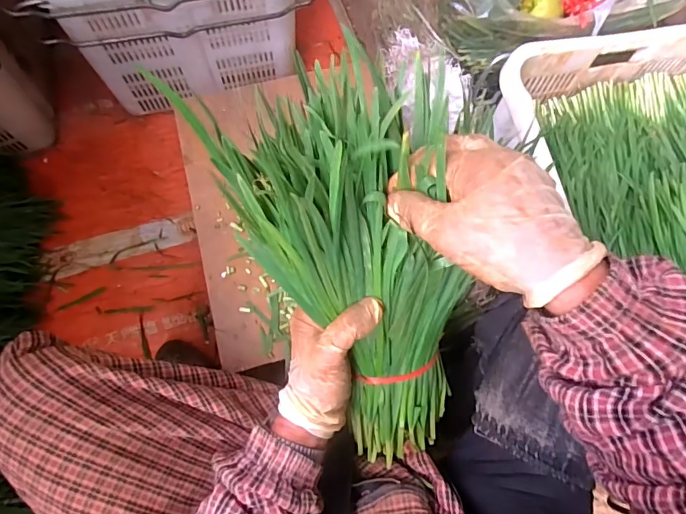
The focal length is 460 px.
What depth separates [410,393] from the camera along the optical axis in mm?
395

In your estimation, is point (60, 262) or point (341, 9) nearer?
point (60, 262)

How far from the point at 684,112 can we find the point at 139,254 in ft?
2.994

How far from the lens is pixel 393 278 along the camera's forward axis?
34.2 centimetres

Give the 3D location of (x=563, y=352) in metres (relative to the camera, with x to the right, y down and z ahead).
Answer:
(0.129, 0.056, 0.270)

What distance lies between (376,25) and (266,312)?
638 millimetres

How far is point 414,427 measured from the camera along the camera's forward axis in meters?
0.409

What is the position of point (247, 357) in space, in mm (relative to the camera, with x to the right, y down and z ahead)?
(-120, 127, 583)

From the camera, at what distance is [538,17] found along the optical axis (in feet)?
2.317

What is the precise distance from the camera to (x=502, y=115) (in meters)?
0.685

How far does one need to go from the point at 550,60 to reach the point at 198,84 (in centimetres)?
58.8

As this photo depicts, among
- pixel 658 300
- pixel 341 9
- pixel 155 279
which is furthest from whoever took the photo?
pixel 341 9

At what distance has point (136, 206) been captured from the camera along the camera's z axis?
80.6cm

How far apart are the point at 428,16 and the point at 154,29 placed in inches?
17.21

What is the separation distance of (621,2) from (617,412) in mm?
709

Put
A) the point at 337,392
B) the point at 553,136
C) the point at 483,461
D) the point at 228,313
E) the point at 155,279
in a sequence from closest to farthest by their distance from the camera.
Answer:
the point at 337,392
the point at 483,461
the point at 228,313
the point at 553,136
the point at 155,279

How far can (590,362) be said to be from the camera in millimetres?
251

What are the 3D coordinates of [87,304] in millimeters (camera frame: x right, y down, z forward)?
(-414, 76, 748)

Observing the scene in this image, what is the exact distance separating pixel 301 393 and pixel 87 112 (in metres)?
0.757

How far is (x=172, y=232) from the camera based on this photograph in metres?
0.825

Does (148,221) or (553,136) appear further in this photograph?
(148,221)

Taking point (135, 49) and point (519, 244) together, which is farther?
point (135, 49)

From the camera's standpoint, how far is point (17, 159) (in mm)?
763
